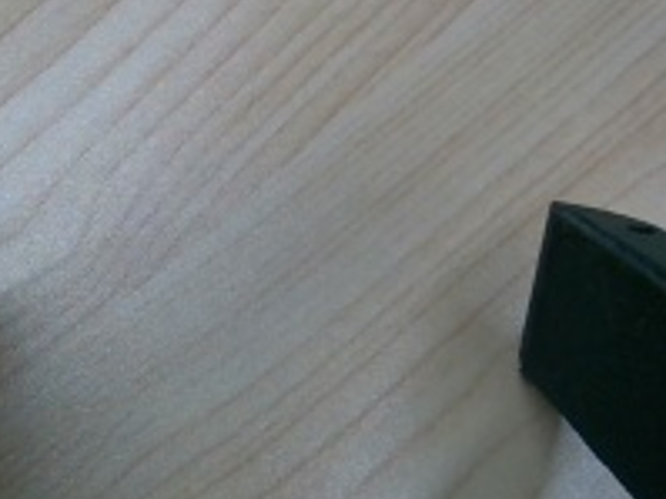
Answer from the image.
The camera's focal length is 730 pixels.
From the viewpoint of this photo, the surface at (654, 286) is 7 centimeters away.
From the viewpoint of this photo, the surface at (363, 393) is 10 centimeters away.
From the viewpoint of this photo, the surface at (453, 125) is 12 centimeters away.
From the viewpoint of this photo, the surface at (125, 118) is 11 centimeters away.
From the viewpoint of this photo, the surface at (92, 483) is 9 centimeters away.
